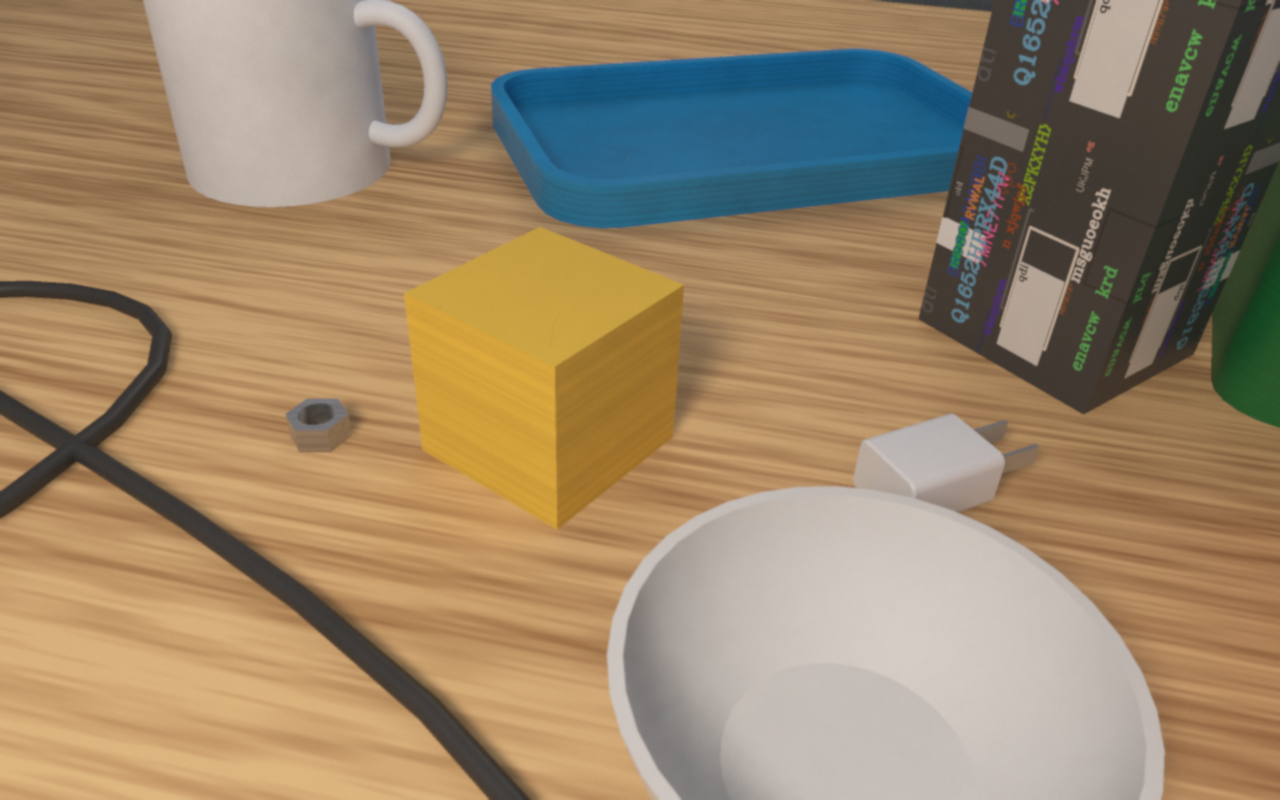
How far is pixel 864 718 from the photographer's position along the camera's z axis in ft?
0.712

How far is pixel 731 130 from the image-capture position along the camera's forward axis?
1.678ft

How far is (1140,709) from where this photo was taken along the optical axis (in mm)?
181

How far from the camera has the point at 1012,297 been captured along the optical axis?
32.8 centimetres

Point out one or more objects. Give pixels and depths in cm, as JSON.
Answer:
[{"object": "tray", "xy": [728, 132], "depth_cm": 50.9}, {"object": "plug", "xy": [939, 462], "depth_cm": 26.9}]

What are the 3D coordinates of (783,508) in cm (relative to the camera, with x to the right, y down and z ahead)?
(3.3, 2.5, 22.6)

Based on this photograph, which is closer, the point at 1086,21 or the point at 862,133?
the point at 1086,21

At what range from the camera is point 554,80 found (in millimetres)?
530

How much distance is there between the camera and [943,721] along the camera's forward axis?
0.217m

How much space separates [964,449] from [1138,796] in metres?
0.120

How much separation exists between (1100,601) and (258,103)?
0.355 m

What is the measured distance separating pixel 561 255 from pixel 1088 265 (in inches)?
6.39

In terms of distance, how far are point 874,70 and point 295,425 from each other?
0.433 metres

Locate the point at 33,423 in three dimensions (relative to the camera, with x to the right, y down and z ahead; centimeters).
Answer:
(-17.9, 0.7, 28.7)

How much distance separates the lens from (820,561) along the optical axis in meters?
0.232

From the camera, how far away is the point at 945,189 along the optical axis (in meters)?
0.464

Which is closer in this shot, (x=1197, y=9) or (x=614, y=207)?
(x=1197, y=9)

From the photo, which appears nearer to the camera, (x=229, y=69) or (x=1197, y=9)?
(x=1197, y=9)
